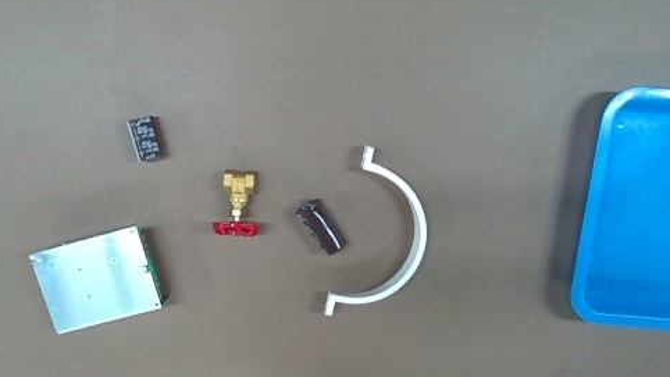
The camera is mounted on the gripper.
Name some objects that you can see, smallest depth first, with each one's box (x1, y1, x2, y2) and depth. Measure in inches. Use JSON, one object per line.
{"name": "black capacitor", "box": [128, 115, 164, 161], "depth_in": 23.4}
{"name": "brass valve", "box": [222, 170, 256, 221], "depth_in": 23.6}
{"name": "black capacitor", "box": [296, 199, 346, 256], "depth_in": 23.8}
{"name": "silver metal box", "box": [29, 225, 165, 334], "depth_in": 24.0}
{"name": "white curved handle", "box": [324, 145, 428, 316], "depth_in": 24.2}

